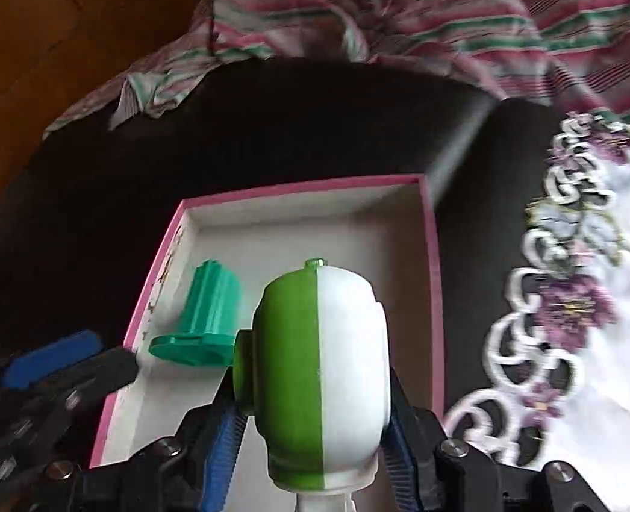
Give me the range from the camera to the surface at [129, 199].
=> roughly 380 mm
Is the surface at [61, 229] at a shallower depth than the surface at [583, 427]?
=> no
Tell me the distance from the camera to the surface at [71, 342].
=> roughly 163 mm
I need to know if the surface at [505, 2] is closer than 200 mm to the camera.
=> no
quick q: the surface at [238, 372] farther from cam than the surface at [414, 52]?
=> no
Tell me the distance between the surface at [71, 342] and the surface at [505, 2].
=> roughly 644 mm
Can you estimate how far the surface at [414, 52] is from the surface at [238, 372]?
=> roughly 512 mm
